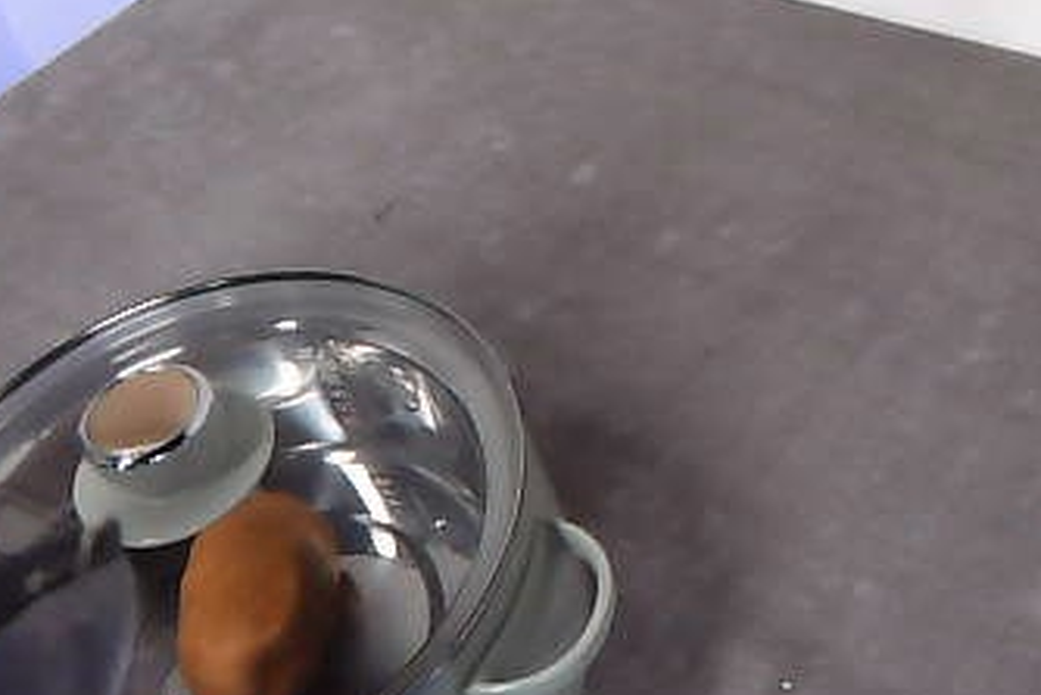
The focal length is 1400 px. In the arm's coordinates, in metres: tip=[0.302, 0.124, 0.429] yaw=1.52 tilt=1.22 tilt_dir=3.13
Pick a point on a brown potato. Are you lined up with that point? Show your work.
Brown potato: at (263, 584)
Where the gripper would land if lowered straight down: below the image
Gap right in the image ≈ -0.162 m
Gap up in the image ≈ 0.225 m
Image right, in the arm's axes = (cos(yaw), sin(yaw)) = (cos(1.52), sin(1.52)) = (0.051, 0.999)
Image up, in the arm's axes = (-sin(yaw), cos(yaw)) = (-0.999, 0.051)
Move = gap right × image right + gap up × image up = -0.162 × (0.051, 0.999) + 0.225 × (-0.999, 0.051) = (-0.233, -0.150) m
Goal = tip + move = (0.302, 0.124) + (-0.233, -0.150) = (0.069, -0.026) m
Distance to move = √((-0.233)² + (-0.150)²) = 0.277 m
Lined up (within 0.02 m)? 0.277 ≥ 0.02, so no
